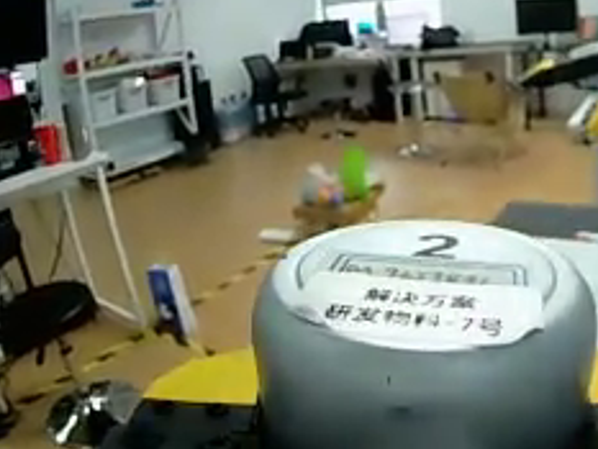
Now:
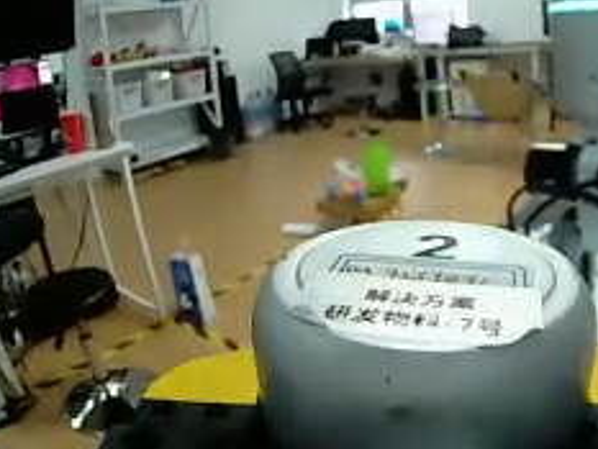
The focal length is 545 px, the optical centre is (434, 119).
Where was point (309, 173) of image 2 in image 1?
[285, 178]
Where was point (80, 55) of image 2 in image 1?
[54, 63]
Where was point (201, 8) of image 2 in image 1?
[174, 14]
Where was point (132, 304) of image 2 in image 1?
[111, 315]
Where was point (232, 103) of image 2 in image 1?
[206, 109]
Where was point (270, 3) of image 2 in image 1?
[243, 7]
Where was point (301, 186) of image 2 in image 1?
[277, 191]
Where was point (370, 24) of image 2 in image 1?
[344, 26]
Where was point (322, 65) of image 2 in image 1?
[295, 68]
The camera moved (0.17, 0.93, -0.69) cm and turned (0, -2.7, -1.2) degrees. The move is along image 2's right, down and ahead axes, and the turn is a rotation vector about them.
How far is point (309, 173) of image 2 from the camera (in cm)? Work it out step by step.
Same point in image 1: (285, 178)
Lens distortion: small
With the camera's turn undone = (285, 178) rotated by (0, 2.7, 1.2) degrees = (311, 174)
Disparity in x = 311 - 309 = 2 px, too small to triangulate
Depth ~ 401.1 cm
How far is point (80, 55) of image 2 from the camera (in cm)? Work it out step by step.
Same point in image 1: (54, 63)
Lens distortion: too large to triangulate
Depth ~ 401.3 cm
